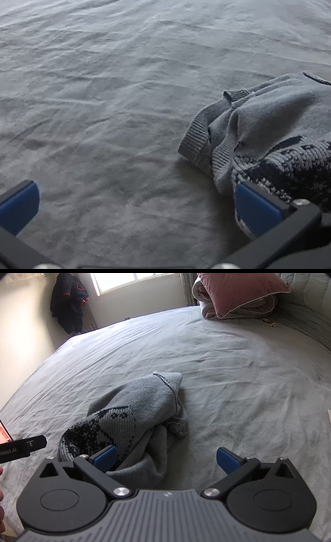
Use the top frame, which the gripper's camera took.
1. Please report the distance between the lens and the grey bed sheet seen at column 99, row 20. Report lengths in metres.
Close to 0.498 m.
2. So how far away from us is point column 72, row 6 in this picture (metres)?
0.538 m.
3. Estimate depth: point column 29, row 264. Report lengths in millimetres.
About 63 mm.
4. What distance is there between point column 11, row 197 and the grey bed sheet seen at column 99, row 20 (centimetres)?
Straight line: 45.2 cm.
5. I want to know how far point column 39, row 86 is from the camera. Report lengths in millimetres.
It's 368 mm away.
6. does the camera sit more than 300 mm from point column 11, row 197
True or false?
False.
